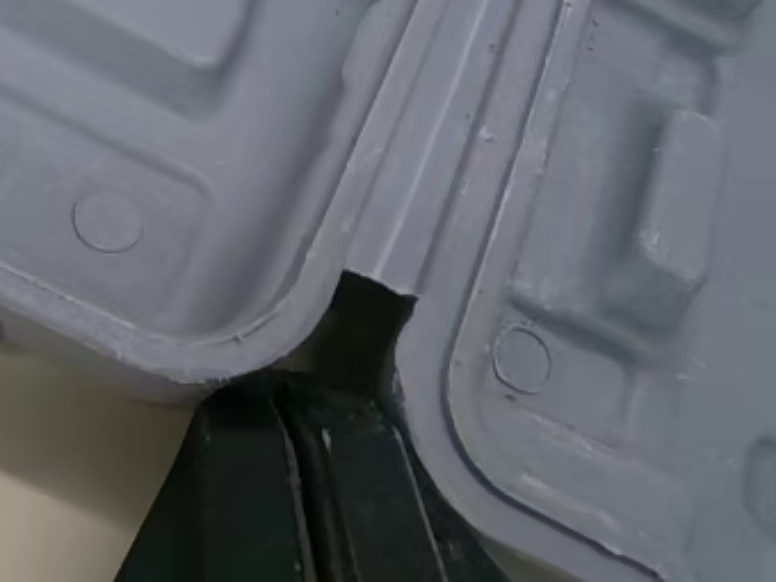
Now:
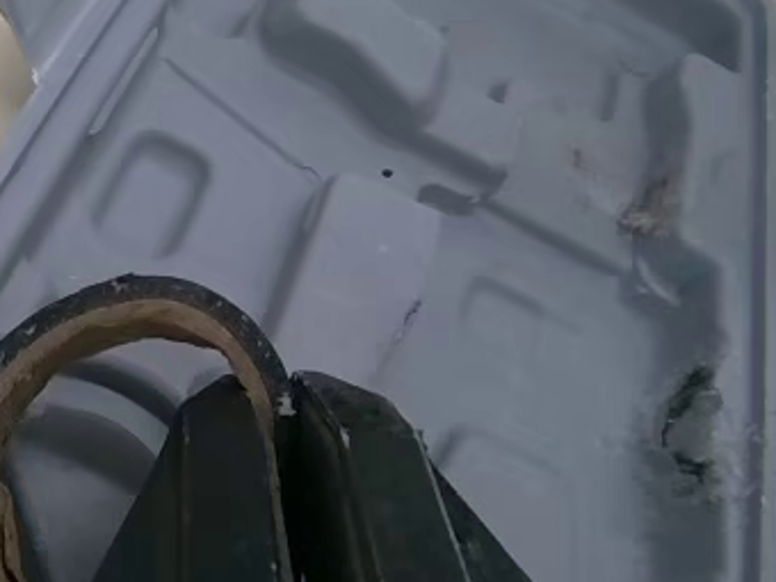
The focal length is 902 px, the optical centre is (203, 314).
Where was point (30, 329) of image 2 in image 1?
out of view
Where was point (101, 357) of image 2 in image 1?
out of view
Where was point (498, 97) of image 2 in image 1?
out of view
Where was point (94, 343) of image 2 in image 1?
out of view
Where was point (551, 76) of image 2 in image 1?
out of view
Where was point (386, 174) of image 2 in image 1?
out of view
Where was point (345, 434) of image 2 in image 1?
on the gripper
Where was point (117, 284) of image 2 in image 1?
out of view
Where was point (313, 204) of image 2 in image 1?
out of view
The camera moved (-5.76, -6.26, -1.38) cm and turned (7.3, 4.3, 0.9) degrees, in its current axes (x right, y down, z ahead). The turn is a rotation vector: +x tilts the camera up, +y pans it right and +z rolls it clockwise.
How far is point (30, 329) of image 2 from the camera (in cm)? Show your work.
Same point in image 1: out of view, so can't triangulate
Depth ≈ 10.0 cm
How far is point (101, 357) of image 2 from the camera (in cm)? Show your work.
Same point in image 1: out of view, so can't triangulate
Depth ≈ 11.4 cm
